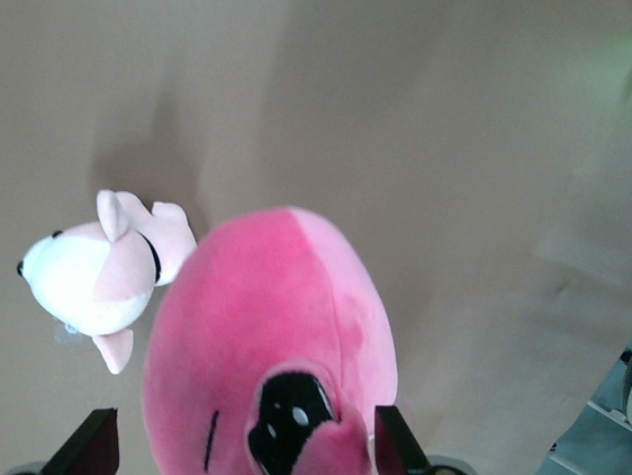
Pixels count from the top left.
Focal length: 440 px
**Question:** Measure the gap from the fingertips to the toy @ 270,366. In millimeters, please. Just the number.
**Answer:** 20

